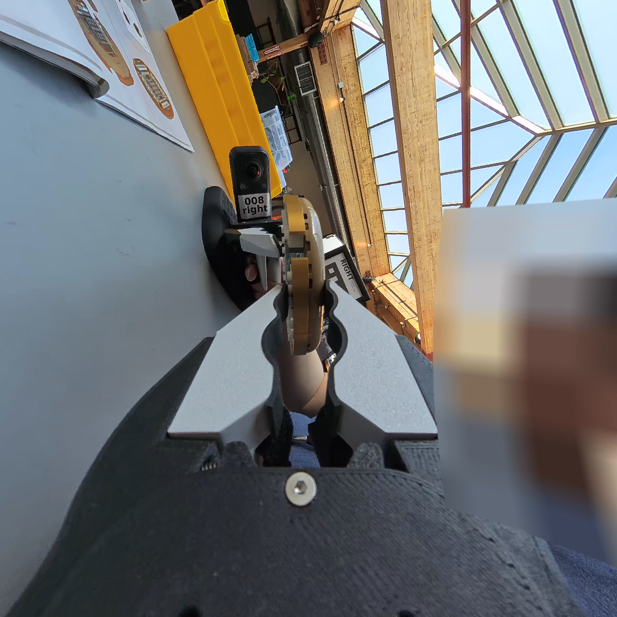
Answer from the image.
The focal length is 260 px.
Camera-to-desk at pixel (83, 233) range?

roughly 12.5 cm

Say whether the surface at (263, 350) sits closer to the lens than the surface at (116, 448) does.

no

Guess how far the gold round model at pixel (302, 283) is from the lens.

roughly 12.8 cm

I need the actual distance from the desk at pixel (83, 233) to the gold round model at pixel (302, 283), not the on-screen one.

roughly 10.8 cm

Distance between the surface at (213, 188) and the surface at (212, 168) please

roughly 10.4 cm

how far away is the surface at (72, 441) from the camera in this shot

roughly 9.1 cm

